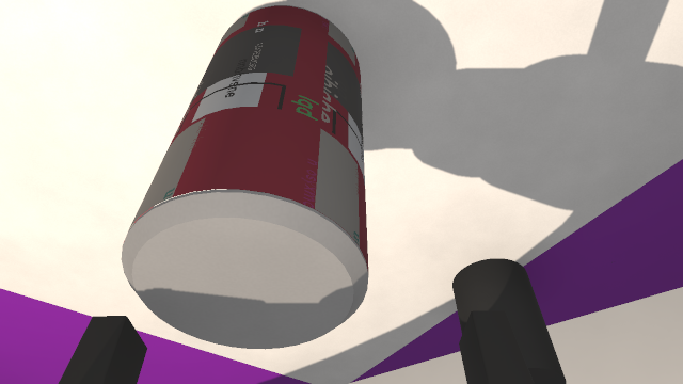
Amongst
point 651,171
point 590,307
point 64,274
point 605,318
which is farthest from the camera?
point 605,318

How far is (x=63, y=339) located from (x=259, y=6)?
1.093 ft

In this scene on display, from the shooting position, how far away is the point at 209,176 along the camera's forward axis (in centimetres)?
10.8

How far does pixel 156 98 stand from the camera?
222mm

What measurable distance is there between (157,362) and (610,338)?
0.50 meters

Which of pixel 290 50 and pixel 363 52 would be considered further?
pixel 363 52

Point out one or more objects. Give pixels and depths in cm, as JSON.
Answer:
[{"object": "can", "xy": [260, 191], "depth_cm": 10.4}, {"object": "cylinder", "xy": [520, 306], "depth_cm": 27.3}]

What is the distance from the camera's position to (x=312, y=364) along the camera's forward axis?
398 mm

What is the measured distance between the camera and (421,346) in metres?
0.38

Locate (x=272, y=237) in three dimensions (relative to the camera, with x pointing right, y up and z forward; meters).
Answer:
(-0.016, -0.011, 0.107)

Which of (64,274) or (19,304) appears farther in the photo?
(19,304)

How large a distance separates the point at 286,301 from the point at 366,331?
9.94 inches

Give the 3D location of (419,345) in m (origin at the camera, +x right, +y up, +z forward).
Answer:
(0.064, -0.126, 0.375)

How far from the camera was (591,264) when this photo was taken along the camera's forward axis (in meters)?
0.30

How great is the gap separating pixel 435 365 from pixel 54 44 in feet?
1.95

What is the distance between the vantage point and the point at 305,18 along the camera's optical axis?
0.18 metres

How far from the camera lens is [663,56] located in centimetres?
20.5

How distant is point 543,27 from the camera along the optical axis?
196mm
